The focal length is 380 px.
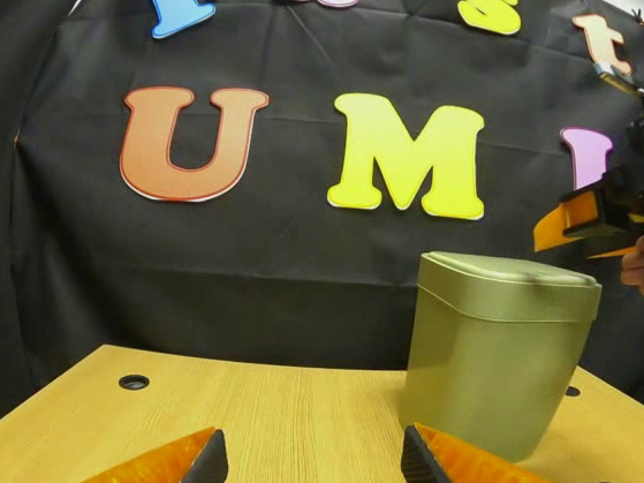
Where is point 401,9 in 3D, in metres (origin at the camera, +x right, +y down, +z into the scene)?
(0.197, -0.675, 0.744)

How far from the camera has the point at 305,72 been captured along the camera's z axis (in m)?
0.728

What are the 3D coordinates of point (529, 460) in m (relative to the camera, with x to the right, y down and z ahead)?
(0.273, 0.311, 0.339)

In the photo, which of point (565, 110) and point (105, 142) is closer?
point (105, 142)

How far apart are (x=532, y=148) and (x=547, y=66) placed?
29.5 cm

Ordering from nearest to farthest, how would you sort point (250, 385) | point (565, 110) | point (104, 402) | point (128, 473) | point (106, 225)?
point (128, 473) < point (104, 402) < point (250, 385) < point (106, 225) < point (565, 110)

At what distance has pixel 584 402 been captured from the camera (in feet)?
1.601

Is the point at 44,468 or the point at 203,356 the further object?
the point at 203,356

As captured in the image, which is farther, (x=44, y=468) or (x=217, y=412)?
(x=217, y=412)

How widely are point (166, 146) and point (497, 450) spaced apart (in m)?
0.784

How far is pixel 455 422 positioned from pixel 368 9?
3.188 ft

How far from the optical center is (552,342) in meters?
0.314

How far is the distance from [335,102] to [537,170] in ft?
1.574

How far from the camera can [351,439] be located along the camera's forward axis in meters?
0.409

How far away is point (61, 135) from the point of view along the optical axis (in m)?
0.624

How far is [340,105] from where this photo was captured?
28.76 inches

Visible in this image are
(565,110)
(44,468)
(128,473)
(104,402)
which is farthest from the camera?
(565,110)

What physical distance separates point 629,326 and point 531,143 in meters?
0.576

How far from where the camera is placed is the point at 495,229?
735 mm

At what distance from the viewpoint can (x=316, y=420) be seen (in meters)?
0.454

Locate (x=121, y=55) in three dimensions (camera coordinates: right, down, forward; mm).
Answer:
(-456, -507, 661)

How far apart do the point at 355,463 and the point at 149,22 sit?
107.3cm

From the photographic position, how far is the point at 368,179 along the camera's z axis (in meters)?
0.727
